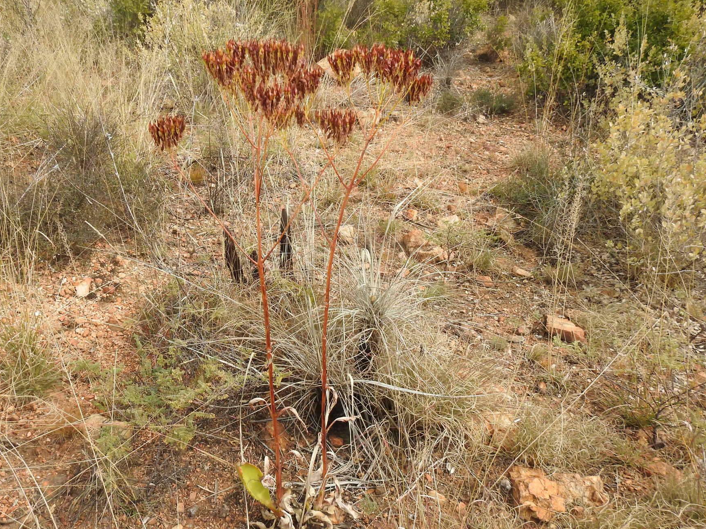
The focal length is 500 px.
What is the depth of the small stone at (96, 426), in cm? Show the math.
Edge pixels: (99, 414), (88, 437)
Actual size ≈ 9.4 cm
Apparent size = sqrt((99 - 88)^2 + (437 - 414)^2) = 25 px
Depth = focal length * actual size / apparent size = 500 * 9.4 / 25 = 188.0 cm
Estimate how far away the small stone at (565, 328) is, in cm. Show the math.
Edge pixels: (544, 321), (585, 337)
Actual size ≈ 22.0 cm
Apparent size = sqrt((585 - 544)^2 + (337 - 321)^2) = 44 px
Depth = focal length * actual size / apparent size = 500 * 22.0 / 44 = 250.0 cm
